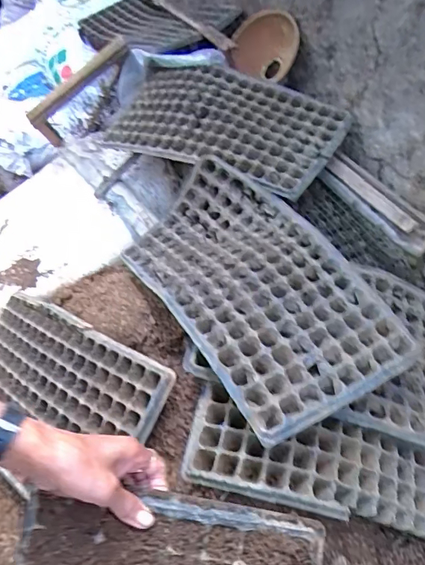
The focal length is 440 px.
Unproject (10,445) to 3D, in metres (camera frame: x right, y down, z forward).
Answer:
(-0.155, 0.126, 0.337)

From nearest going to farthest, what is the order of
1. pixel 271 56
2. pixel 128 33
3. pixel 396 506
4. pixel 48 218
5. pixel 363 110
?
pixel 396 506 < pixel 363 110 < pixel 271 56 < pixel 48 218 < pixel 128 33

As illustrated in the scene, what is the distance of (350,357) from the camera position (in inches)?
24.20

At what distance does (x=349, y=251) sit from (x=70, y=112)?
96.6 centimetres

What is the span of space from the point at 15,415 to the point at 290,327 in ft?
1.301

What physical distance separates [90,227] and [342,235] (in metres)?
0.618

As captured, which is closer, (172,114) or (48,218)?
(172,114)

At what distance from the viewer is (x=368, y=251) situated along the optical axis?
0.894 metres

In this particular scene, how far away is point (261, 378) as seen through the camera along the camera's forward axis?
0.580 metres

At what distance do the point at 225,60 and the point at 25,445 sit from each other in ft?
3.255

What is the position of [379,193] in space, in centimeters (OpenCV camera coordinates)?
(32.8, -17.3, 87.9)

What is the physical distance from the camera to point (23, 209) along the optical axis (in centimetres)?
133.1

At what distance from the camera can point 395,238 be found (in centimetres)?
84.3

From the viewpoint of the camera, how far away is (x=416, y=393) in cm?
67.4

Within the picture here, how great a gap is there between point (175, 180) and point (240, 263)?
1.366 feet

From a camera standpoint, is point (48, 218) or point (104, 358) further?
point (48, 218)

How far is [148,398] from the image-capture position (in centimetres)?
64.9

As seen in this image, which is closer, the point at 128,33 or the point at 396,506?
the point at 396,506

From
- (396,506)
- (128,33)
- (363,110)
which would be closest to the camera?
(396,506)

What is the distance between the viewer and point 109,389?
696 millimetres

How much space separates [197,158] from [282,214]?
0.242m

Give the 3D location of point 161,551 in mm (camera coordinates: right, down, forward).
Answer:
(-45, 240, 383)

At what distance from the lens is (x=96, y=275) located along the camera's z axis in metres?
1.045
